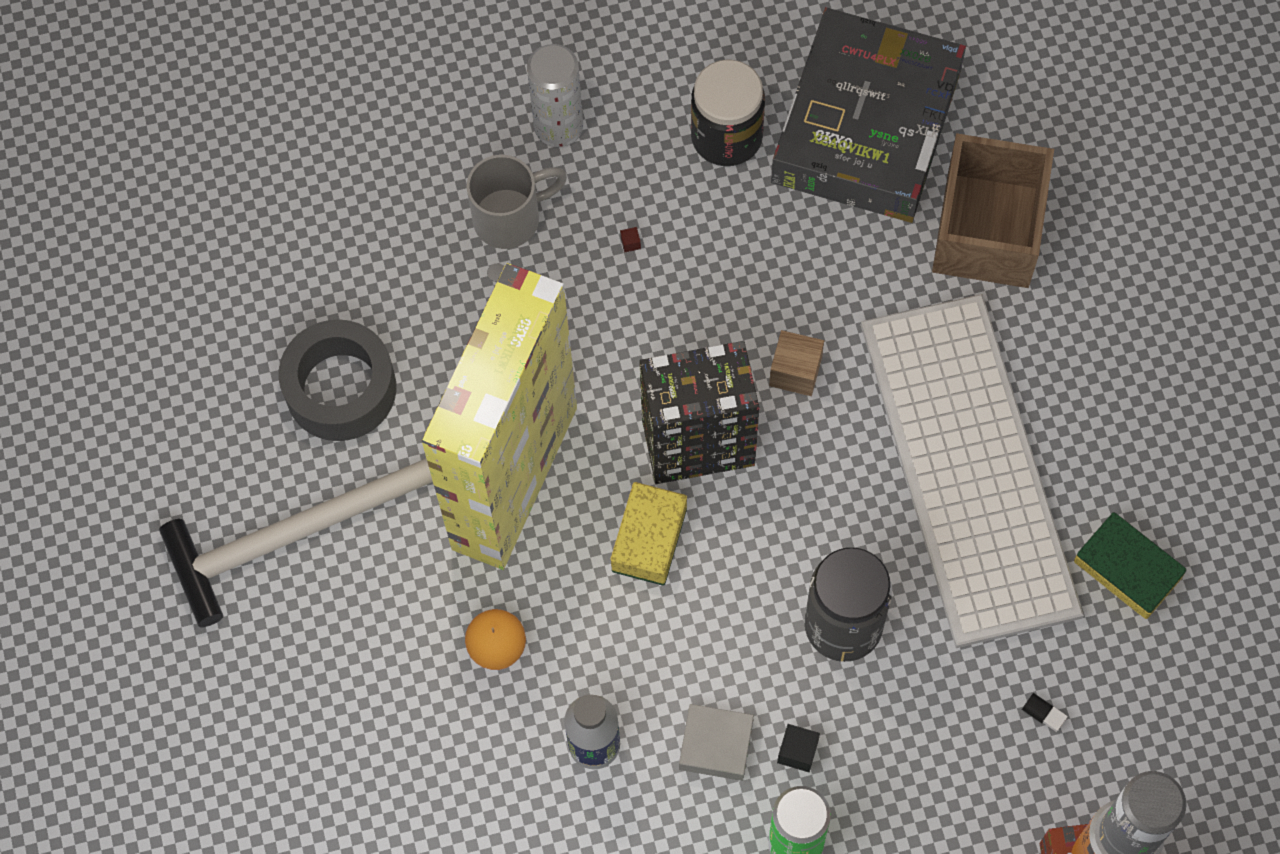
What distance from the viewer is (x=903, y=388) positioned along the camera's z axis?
2.543 meters

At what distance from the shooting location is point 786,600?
97.54 inches

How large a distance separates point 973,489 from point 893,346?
0.173 m

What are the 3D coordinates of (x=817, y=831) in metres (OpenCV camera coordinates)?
(0.161, 0.367, 2.258)

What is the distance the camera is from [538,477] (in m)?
2.491

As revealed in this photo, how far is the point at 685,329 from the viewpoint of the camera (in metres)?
2.586

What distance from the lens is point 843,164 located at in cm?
259.0

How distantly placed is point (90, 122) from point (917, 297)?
0.908 m

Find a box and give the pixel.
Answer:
[503,416]

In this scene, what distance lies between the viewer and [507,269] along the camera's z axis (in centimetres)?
227.4

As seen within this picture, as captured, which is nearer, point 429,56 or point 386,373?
point 386,373

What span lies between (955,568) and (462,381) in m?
0.558

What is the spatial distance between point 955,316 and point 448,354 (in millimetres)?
526

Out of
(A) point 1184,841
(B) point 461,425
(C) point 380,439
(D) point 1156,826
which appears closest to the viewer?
(D) point 1156,826

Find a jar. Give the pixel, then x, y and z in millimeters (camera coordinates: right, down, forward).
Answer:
(847, 604), at (194, 166, 2331)

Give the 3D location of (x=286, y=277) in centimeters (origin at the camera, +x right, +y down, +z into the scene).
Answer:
(-37.2, -15.7, 261.5)

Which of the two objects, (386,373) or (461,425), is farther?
(386,373)

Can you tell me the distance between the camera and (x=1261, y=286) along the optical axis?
2.593 metres

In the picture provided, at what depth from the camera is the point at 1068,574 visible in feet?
8.096
